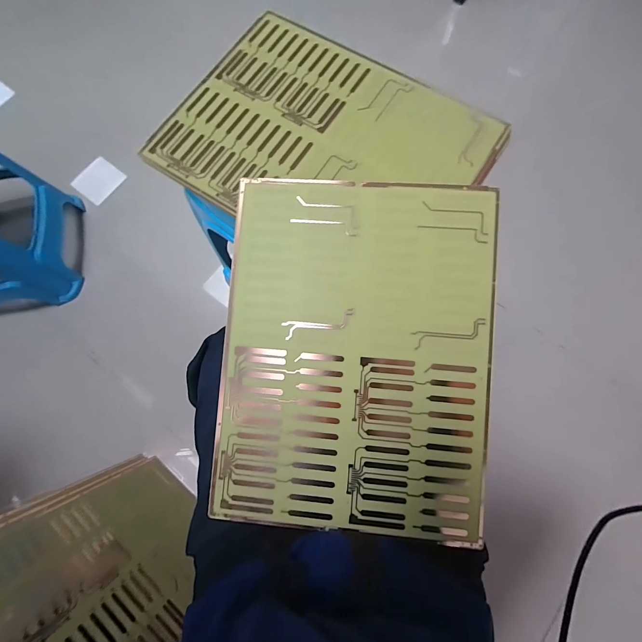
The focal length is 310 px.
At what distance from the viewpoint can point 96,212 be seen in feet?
3.460

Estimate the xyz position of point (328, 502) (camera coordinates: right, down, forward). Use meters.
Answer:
(0.009, 0.220, 0.381)

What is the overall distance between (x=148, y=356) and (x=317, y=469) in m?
1.509

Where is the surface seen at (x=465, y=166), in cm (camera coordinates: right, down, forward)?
(20.0, -21.4, 43.6)

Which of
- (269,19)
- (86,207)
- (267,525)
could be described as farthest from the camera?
(86,207)

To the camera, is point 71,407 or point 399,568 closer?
point 399,568

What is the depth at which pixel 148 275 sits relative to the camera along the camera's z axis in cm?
142.7

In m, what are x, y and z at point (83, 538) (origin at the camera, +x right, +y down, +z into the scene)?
(-0.401, 0.367, 0.530)

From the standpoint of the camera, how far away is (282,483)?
38.6 cm

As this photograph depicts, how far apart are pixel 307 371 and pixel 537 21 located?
1.780 m

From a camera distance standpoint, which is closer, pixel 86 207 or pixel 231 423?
pixel 231 423

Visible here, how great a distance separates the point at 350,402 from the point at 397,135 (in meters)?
0.380

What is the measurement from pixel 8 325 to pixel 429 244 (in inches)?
48.49

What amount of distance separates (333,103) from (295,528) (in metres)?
0.583

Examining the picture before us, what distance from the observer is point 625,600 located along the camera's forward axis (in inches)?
28.01

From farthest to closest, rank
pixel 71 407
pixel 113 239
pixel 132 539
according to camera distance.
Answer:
pixel 71 407 → pixel 113 239 → pixel 132 539

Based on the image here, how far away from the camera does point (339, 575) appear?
329mm

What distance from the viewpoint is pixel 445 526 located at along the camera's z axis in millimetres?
371

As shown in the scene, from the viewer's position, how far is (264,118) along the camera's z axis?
466 millimetres

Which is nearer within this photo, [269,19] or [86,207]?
[269,19]

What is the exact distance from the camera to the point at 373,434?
1.259 ft

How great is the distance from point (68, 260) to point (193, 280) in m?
0.799

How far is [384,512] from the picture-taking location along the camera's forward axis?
378 millimetres
